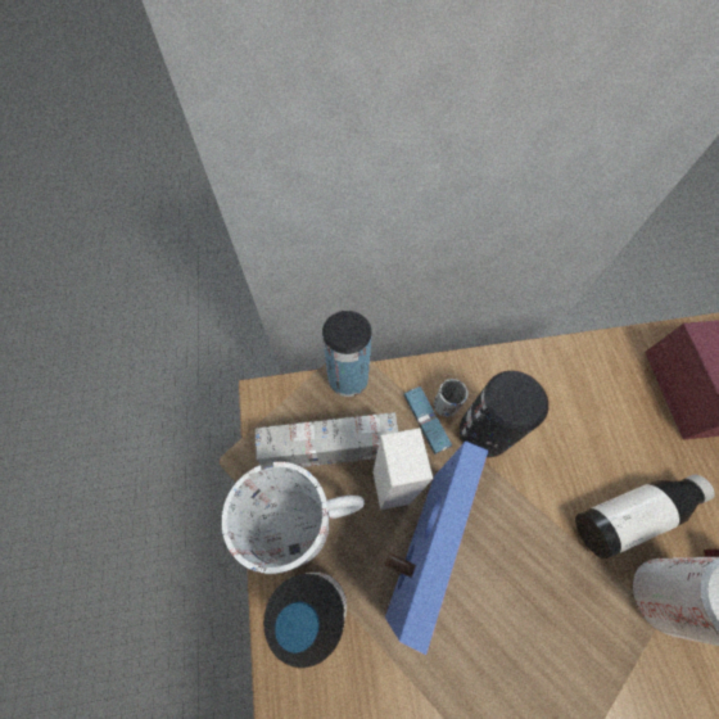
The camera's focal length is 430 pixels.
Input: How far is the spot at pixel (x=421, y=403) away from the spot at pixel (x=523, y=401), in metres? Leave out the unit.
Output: 0.144
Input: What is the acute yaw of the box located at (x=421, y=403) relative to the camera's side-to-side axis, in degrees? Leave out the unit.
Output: 66
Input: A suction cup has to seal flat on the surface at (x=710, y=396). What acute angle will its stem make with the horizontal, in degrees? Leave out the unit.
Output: 1
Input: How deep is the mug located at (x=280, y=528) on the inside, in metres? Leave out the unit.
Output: 0.118
